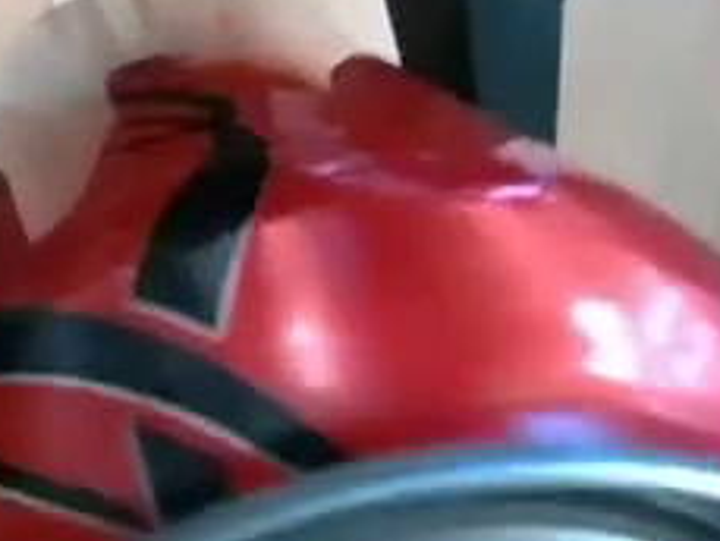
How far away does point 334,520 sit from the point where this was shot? 0.052 m
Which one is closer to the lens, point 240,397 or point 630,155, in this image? point 240,397
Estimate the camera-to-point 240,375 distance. 0.056 m
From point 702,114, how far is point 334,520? 0.300 m
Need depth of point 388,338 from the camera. 0.057 m
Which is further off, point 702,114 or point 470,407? point 702,114
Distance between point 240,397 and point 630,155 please 0.272 m
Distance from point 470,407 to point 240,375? 0.012 m
